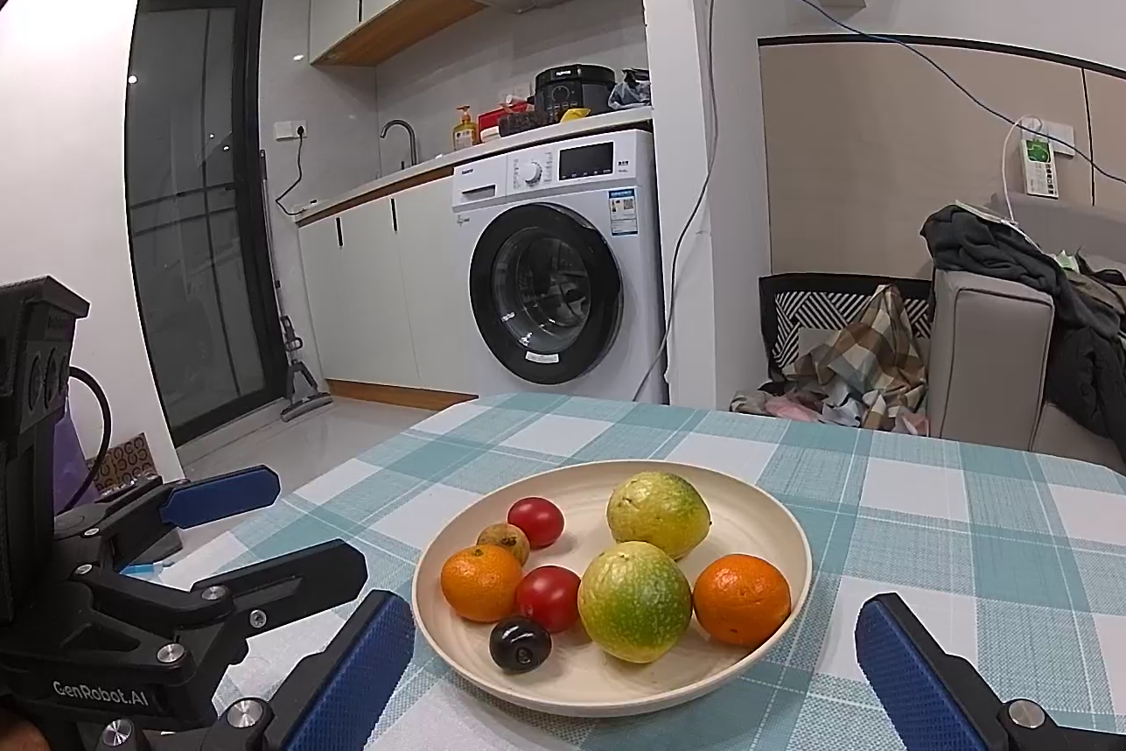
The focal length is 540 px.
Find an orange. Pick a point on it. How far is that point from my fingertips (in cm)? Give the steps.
Where the fingertips would meet: at (640, 601), depth ≈ 12.9 cm
Orange: at (738, 594), depth ≈ 20.4 cm
Forward = object depth − fingertip depth = 20.4 − 12.9 = 7.5 cm
Right of the fingertips ≈ 3.9 cm
Down from the fingertips ≈ 1.9 cm
Distance = √(forward² + right² + down²) = √(7.5² + 3.9² + 1.9²) = 8.7 cm
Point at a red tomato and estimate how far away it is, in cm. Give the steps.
Location: (539, 519)
Edges: (519, 500), (556, 539)
Size in the image = √((556 − 519)² + (539 − 500)²) = 54 px
Real size ≈ 3.0 cm
Depth = focal length × real size / size in the image = 540 × 3.0 / 54 = 30.0 cm
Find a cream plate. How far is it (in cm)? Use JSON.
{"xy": [577, 681], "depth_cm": 21.4}
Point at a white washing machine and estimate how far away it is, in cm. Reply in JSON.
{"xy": [558, 223], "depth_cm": 119.6}
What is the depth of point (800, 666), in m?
0.21
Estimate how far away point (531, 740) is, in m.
0.19
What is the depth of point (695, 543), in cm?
27.0
